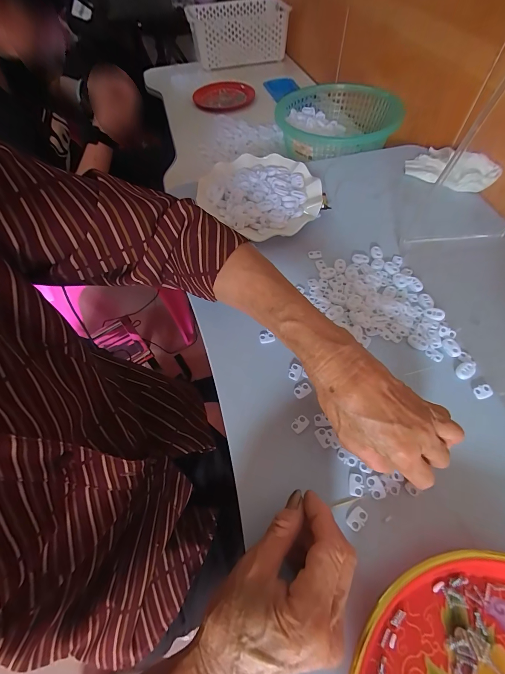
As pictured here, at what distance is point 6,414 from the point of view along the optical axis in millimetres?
210

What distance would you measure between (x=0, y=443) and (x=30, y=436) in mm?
23

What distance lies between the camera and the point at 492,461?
0.880 feet

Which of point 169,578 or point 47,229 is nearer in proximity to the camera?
point 47,229

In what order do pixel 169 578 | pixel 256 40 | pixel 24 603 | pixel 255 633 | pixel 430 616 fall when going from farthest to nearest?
pixel 256 40
pixel 169 578
pixel 24 603
pixel 430 616
pixel 255 633

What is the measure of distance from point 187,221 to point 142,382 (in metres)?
0.240

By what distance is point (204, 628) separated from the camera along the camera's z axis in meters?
0.183

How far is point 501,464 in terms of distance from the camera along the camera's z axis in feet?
0.871

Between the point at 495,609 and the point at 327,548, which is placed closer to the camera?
the point at 327,548

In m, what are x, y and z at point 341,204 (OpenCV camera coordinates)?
(0.146, -0.219, 0.486)

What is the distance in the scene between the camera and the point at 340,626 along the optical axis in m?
0.178

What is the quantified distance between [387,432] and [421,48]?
959 millimetres

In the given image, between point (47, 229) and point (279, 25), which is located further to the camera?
point (279, 25)

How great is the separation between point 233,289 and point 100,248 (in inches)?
4.65

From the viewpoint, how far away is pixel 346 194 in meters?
0.494

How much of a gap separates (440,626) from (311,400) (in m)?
0.186

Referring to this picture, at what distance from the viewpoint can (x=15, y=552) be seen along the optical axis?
0.696 feet

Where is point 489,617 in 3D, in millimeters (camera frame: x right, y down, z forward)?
(170, 201, 211)

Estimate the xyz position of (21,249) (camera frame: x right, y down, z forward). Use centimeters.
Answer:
(-16.8, -6.4, 21.3)

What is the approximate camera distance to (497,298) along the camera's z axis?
360mm

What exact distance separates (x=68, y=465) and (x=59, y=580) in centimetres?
10.2

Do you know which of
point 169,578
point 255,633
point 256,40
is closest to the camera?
point 255,633

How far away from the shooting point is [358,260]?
15.57 inches
